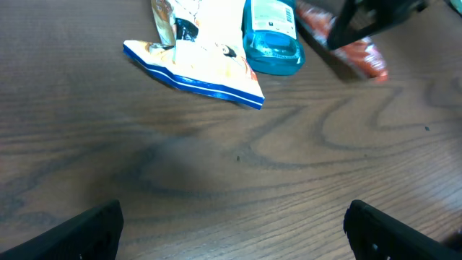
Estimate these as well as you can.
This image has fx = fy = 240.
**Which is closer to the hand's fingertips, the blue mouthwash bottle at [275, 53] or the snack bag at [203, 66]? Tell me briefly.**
That would be the snack bag.

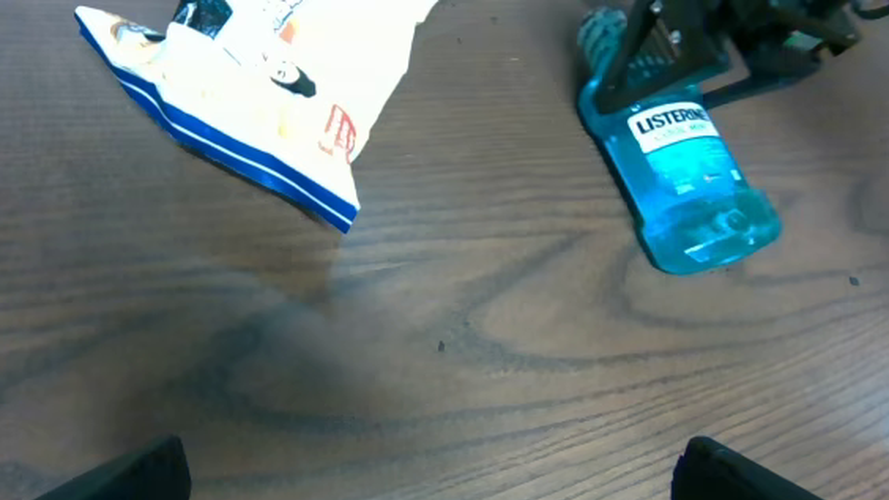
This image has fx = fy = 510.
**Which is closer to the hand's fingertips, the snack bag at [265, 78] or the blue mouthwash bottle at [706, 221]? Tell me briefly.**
That would be the snack bag.

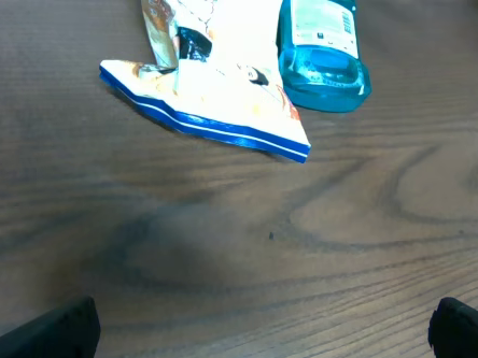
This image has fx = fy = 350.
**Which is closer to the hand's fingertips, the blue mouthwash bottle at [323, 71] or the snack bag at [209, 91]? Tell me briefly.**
That would be the snack bag.

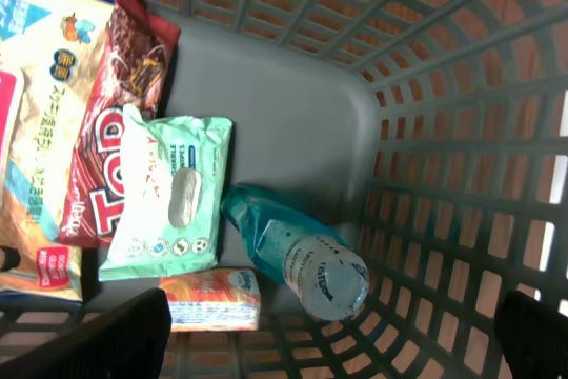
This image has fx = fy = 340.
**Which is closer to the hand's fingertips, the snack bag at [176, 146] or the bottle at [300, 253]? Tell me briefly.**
That would be the bottle.

